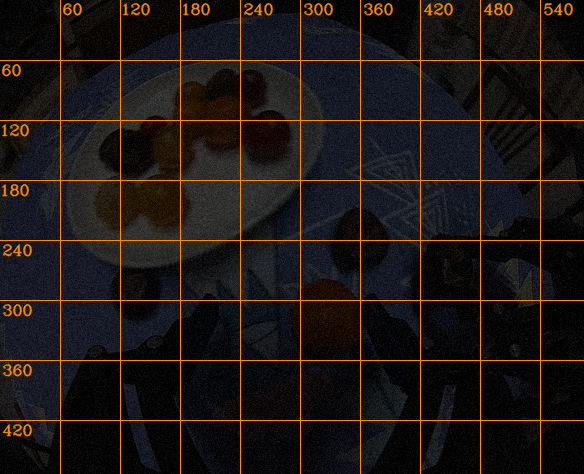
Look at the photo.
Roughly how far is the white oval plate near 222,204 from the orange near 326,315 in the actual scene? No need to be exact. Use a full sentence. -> distance from the white oval plate near 222,204 to the orange near 326,315 is roughly 11 cm
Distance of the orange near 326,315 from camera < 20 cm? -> Yes
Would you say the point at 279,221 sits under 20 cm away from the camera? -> Yes
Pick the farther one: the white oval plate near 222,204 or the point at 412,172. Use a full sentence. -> Between the point at 412,172 and the white oval plate near 222,204, the one that lies farther from the camera is the point at 412,172.
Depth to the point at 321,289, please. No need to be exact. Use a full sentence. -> The point at 321,289 has a depth from the camera of 12 cm.
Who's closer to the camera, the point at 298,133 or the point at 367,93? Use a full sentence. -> Of the point at 298,133 and the point at 367,93, nearest the camera position is the point at 298,133.
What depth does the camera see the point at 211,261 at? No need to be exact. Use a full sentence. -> From the viewpoint of this photo, the point at 211,261 is 16 cm away.
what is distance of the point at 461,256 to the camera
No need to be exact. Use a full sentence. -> The distance between the lens and the point at 461,256 is 12 cm.
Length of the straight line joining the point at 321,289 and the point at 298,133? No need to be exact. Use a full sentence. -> The point at 321,289 and the point at 298,133 are 13 cm apart.
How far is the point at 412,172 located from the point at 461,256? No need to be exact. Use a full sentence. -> The Euclidean distance from the point at 412,172 to the point at 461,256 measures 11 cm.
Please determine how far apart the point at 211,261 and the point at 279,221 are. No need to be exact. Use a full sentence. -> The Euclidean distance from the point at 211,261 to the point at 279,221 measures 6 cm.
